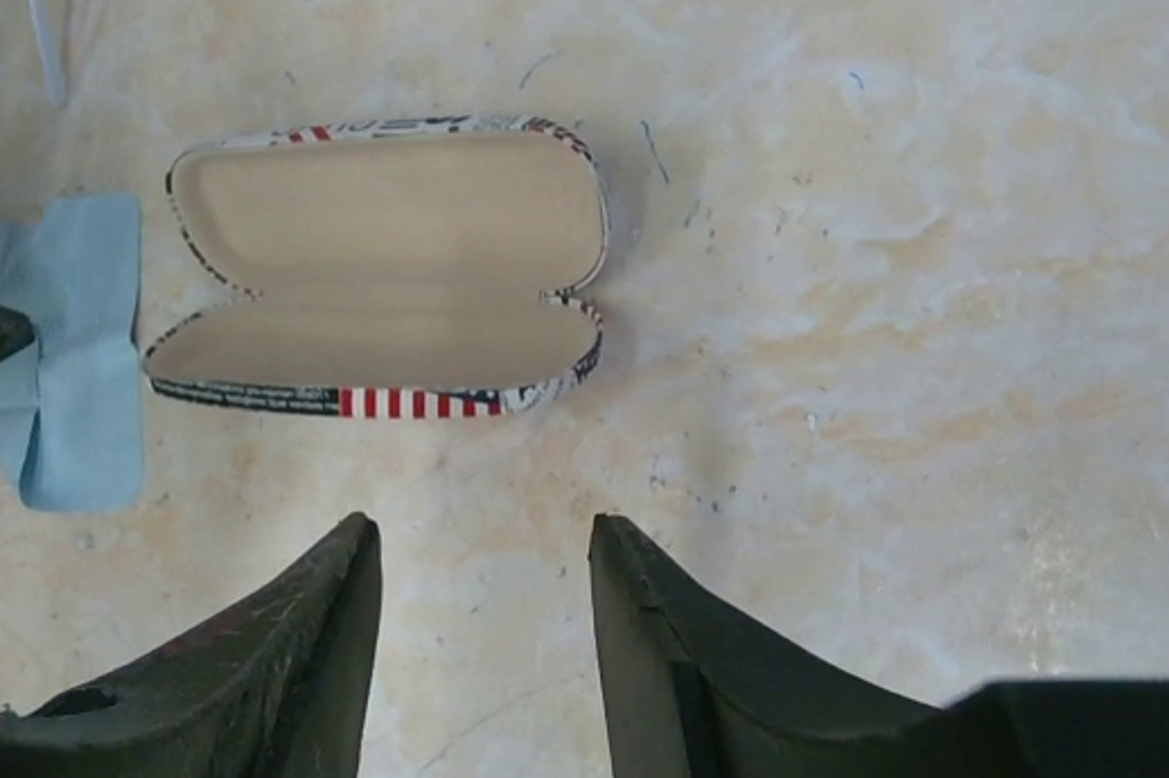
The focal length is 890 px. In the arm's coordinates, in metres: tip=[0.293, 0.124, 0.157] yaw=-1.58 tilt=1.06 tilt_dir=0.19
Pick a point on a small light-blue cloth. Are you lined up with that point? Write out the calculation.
Small light-blue cloth: at (53, 413)
Going straight down, the gripper lands at: (651, 540)
Gap right in the image: about -0.254 m
Gap up in the image: about 0.054 m
Image right, in the arm's axes = (cos(yaw), sin(yaw)) = (cos(-1.58), sin(-1.58)) = (-0.009, -1.000)
Image up, in the arm's axes = (-sin(yaw), cos(yaw)) = (1.000, -0.009)
Move = gap right * image right + gap up * image up = -0.254 * (-0.009, -1.000) + 0.054 * (1.000, -0.009) = (0.056, 0.254) m
Target = tip + move = (0.293, 0.124) + (0.056, 0.254) = (0.349, 0.378) m
Distance to move = sqrt(0.056^2 + 0.254^2) = 0.260 m
Lined up (within 0.02 m)? 0.260 >= 0.02, so no
